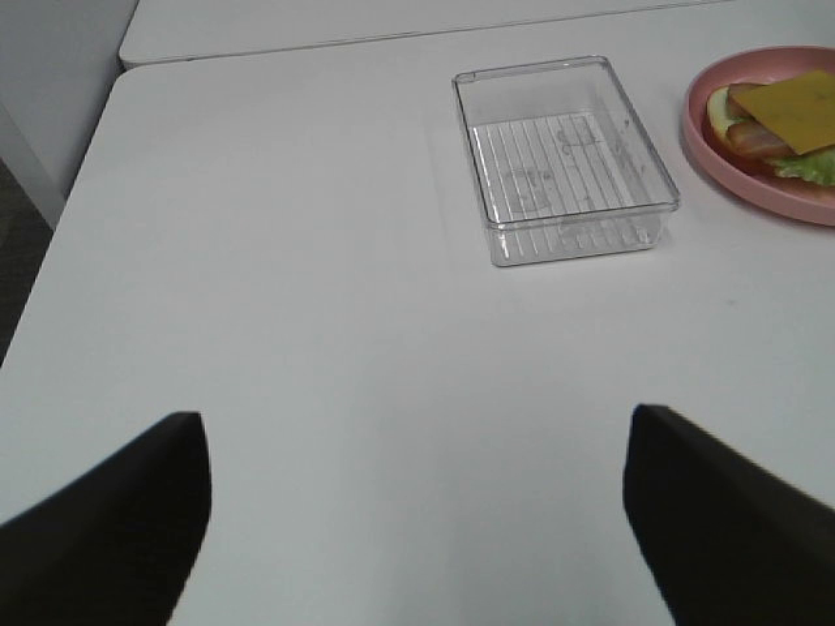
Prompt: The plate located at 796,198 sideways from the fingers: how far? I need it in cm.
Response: Around 27.8 centimeters right.

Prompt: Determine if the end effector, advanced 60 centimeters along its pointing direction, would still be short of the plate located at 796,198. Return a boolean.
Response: false

